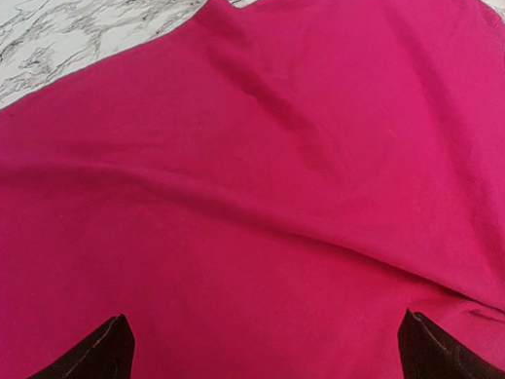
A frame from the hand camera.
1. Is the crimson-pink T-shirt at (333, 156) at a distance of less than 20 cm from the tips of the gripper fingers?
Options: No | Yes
Yes
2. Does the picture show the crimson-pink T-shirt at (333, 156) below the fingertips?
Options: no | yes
no
